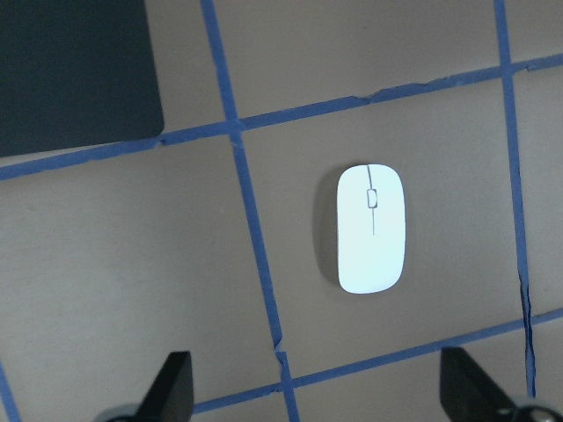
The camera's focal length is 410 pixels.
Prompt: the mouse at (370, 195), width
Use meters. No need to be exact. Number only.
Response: 0.06

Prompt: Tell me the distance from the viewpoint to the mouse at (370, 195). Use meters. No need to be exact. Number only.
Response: 0.34

